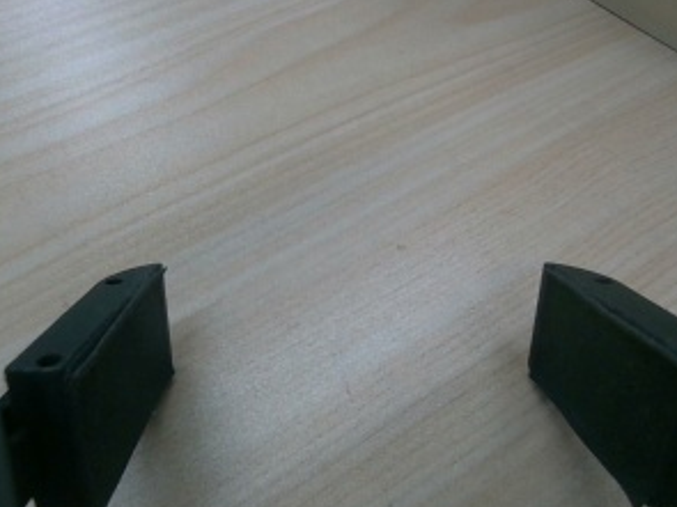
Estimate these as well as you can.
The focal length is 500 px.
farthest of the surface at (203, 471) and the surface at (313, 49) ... The surface at (313, 49).
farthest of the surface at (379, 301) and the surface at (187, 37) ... The surface at (187, 37).
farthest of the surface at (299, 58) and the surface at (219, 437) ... The surface at (299, 58).
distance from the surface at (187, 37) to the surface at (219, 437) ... 0.123 metres.
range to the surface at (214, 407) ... 0.101 metres.
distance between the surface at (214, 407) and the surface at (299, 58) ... 0.107 metres.
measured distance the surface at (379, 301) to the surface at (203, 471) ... 0.052 metres.
